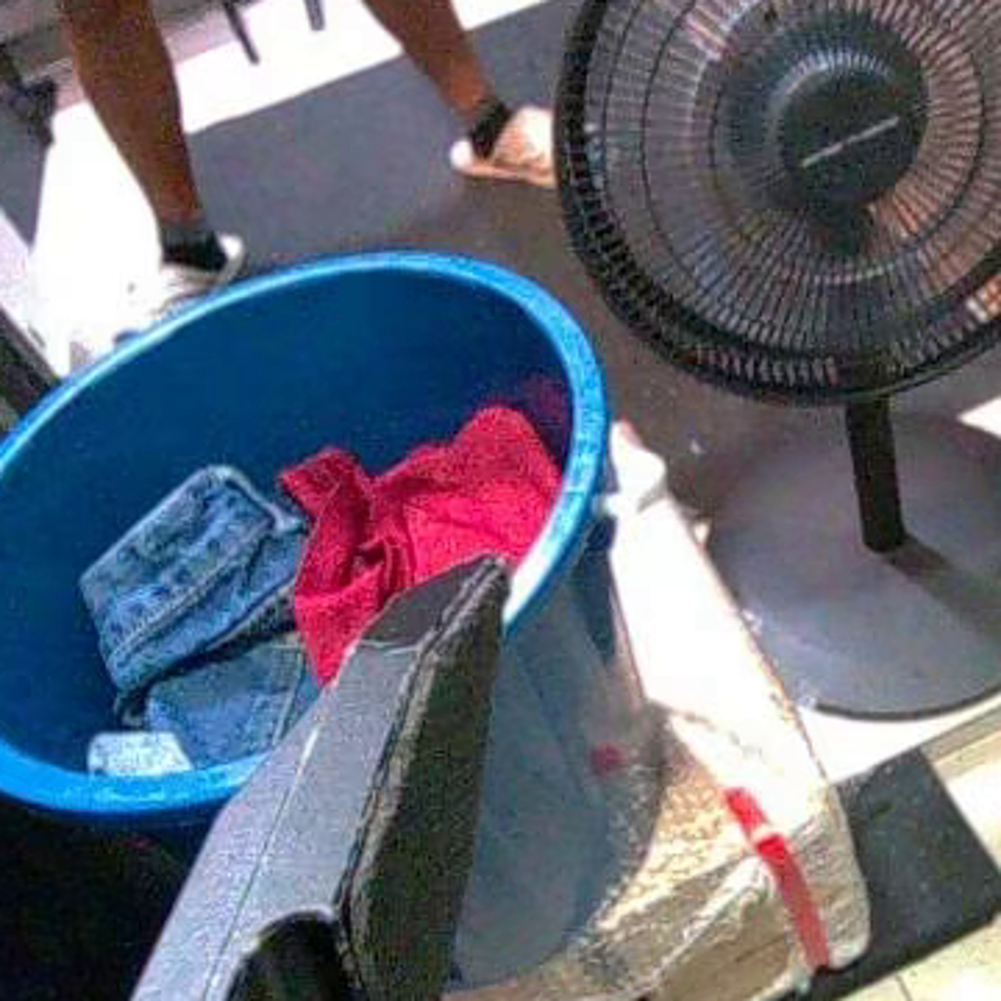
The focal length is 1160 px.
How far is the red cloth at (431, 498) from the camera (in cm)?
59.6
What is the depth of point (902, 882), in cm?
84.6
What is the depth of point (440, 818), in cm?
8.9
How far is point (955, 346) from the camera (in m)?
0.748
